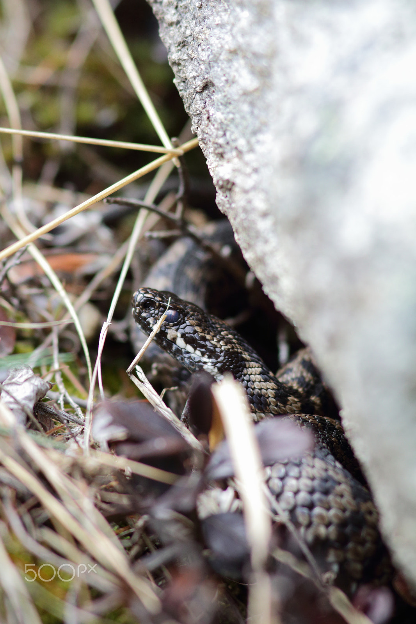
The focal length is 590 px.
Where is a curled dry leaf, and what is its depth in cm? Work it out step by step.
Location: (270, 447)
Endpoints: (206, 468), (308, 430)
Span in the image = sqrt((308 - 206)^2 + (468 - 430)^2) = 109 px
True span ≈ 2.6 cm
Depth = focal length * true span / span in the image = 590 * 2.6 / 109 = 14.1 cm
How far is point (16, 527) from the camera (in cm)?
15.3
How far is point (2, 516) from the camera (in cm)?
15.8
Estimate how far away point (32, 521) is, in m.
0.16
